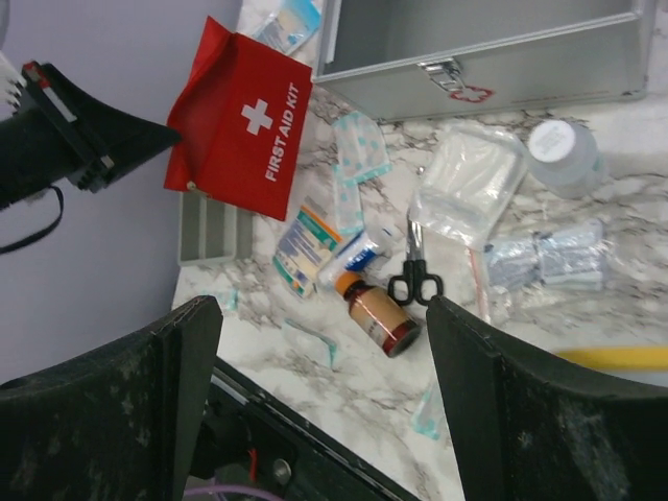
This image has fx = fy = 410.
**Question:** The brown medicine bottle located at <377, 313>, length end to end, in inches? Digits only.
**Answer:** 4.1

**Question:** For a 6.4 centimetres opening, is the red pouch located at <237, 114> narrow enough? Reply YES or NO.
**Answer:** NO

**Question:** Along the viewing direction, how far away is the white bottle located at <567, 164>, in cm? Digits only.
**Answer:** 27.5

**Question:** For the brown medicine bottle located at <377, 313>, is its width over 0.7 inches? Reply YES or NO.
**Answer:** YES

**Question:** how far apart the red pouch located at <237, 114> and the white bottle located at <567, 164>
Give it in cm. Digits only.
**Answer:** 31.3

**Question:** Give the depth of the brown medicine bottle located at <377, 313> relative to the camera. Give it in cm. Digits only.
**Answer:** 40.7

